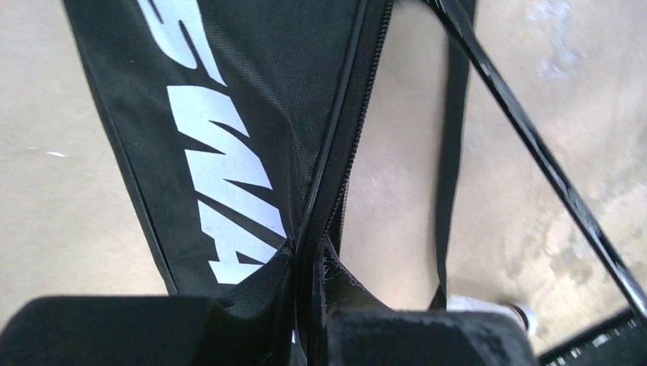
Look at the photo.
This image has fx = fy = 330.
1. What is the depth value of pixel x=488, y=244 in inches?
10.7 inches
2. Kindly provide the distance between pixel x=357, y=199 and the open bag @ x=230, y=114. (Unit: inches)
4.2 inches
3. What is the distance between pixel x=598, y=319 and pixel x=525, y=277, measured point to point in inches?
4.0 inches
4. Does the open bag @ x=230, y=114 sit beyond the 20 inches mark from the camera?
No
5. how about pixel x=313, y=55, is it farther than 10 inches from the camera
No
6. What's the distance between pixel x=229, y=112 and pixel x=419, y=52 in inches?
5.2 inches
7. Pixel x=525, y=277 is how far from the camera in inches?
11.2 inches
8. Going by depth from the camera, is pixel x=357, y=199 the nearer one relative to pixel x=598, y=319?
Yes
